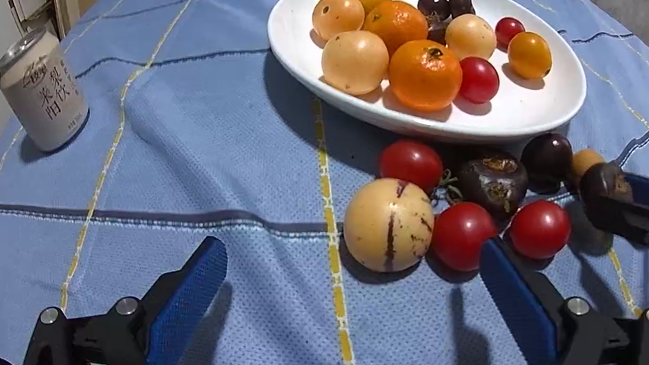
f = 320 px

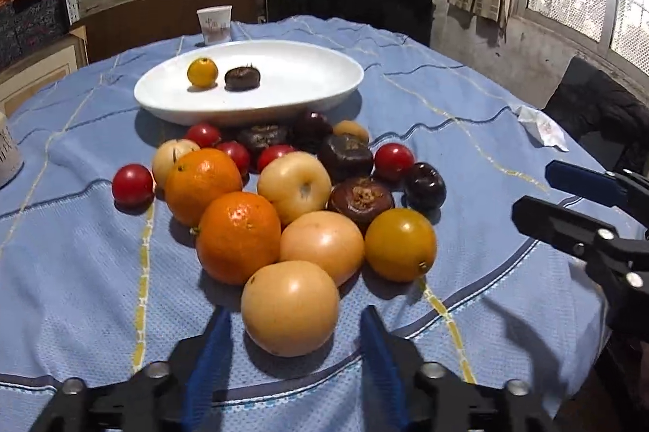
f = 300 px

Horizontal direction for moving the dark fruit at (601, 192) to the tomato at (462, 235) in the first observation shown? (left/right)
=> left
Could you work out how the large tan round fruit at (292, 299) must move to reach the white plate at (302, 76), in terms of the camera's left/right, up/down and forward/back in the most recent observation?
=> 12 millimeters right, 226 millimeters up, 232 millimeters forward
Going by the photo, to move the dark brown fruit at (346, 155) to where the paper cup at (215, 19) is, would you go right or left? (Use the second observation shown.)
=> left
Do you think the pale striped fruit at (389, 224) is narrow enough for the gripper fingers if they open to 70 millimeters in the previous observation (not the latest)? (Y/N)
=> Y
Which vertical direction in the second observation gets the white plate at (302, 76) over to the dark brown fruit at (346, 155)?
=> down
